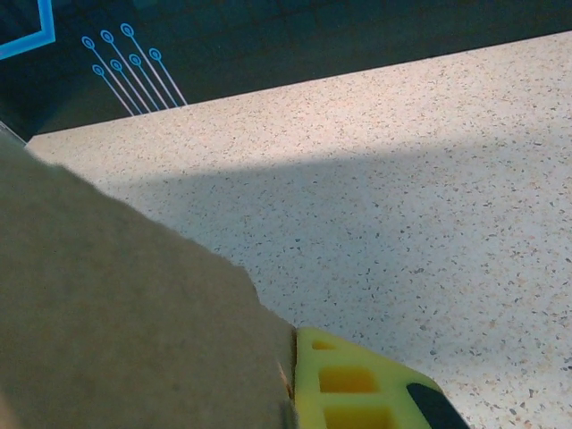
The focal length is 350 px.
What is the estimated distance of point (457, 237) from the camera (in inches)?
10.75

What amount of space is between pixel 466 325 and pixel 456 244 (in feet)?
0.210

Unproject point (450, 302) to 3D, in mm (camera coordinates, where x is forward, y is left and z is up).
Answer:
(247, -116, -60)

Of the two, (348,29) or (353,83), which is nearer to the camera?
(348,29)

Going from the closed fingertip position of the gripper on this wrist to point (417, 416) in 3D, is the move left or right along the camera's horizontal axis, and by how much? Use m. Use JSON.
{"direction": "right", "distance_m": 0.019}

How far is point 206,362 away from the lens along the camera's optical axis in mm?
49

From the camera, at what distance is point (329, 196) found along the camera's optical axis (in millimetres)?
341

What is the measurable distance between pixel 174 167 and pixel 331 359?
0.424 meters

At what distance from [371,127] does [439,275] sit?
0.606ft

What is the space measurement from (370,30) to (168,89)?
0.301 meters

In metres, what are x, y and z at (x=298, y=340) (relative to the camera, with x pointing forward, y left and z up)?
(0.082, -0.003, -0.029)

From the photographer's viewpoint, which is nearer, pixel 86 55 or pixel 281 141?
pixel 281 141

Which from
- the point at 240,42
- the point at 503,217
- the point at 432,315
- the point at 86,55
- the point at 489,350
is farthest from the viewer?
the point at 86,55

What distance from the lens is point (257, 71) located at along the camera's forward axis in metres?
0.472

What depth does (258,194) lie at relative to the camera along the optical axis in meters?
0.374

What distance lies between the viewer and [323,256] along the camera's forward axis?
0.993 ft

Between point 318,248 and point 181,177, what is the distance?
22.0cm

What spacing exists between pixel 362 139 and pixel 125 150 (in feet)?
1.175

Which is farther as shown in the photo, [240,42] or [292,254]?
[240,42]

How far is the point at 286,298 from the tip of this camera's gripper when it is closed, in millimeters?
201

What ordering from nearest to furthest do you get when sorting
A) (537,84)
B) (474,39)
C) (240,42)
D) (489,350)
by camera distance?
(489,350), (537,84), (474,39), (240,42)

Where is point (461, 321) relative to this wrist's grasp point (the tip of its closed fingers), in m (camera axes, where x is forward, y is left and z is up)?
(0.144, -0.117, -0.036)

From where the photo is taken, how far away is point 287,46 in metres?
0.436

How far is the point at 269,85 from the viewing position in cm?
48.6

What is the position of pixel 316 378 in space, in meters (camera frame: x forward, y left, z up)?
(0.065, -0.006, -0.030)

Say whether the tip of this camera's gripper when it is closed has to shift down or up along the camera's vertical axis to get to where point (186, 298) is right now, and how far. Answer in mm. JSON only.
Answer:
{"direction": "up", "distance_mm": 23}

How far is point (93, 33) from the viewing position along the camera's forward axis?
1.541 feet
